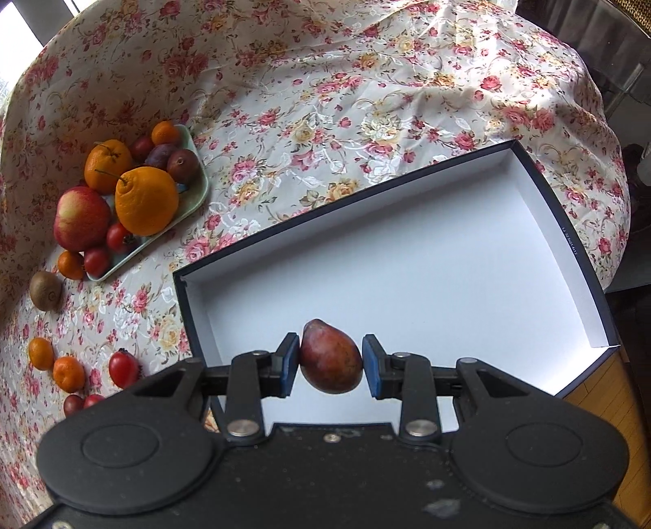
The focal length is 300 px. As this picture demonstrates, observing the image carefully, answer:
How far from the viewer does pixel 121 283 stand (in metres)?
0.271

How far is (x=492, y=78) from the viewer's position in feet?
0.899

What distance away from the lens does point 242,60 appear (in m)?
0.312

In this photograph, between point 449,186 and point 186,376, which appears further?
point 449,186

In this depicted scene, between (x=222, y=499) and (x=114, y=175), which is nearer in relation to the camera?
(x=222, y=499)

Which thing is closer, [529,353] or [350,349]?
[350,349]

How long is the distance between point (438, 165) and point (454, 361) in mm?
158

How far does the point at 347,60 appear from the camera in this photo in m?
0.320

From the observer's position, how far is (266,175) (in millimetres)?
287

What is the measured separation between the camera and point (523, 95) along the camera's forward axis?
0.249 m

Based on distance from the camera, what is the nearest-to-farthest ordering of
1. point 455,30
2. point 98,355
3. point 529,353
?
point 529,353 → point 98,355 → point 455,30

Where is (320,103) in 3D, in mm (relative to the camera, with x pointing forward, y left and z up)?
(307, 16, 184)

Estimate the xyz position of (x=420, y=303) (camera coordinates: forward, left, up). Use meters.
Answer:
(0.236, -0.070, -0.030)

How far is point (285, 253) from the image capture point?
0.835ft

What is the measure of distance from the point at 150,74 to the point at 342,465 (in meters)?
0.401

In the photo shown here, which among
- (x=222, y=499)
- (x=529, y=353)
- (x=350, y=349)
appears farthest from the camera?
(x=529, y=353)

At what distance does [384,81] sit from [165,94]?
0.269m

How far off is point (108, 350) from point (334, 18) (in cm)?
53.3

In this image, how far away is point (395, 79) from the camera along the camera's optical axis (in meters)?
0.315

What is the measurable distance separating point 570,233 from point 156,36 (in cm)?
47.4

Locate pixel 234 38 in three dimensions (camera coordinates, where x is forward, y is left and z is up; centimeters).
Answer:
(28.5, 12.4, 28.6)

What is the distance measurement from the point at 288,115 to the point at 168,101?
159mm

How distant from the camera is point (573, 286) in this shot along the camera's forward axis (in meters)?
0.220
